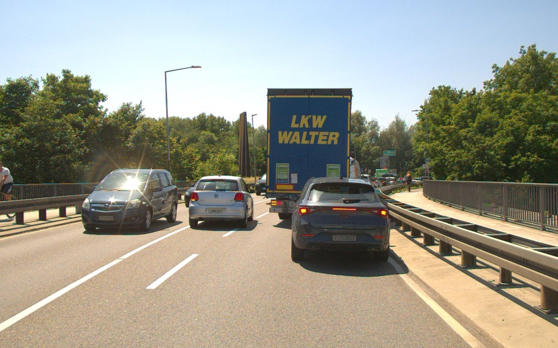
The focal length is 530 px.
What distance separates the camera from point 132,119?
4051cm

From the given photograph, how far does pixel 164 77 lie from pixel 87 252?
2853cm

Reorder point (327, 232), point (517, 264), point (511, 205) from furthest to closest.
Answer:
point (511, 205) → point (327, 232) → point (517, 264)

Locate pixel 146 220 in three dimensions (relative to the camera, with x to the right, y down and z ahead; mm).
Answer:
(-3523, 1190, 14001)

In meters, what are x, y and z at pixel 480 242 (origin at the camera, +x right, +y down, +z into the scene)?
(2.63, 0.85, 6.88)

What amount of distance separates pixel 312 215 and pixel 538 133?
5210 centimetres

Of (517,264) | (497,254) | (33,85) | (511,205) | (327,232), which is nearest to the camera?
(517,264)

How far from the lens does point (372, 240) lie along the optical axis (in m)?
8.55

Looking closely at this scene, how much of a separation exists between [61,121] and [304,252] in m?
28.8

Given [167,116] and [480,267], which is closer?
[480,267]

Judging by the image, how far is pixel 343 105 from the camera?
15877 millimetres

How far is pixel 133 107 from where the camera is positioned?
40790mm

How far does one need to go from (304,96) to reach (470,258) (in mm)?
9065

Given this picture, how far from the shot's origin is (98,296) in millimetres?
6442

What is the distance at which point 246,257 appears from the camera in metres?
9.71

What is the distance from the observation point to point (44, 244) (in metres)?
11.0

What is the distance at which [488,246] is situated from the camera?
6579mm

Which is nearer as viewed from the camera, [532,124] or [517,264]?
[517,264]

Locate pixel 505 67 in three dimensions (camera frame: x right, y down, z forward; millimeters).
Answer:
(28677, -12942, 66922)

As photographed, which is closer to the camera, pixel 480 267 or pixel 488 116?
pixel 480 267

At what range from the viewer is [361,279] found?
25.4 ft

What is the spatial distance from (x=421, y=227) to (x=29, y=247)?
784 centimetres

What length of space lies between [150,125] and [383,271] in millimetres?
33259
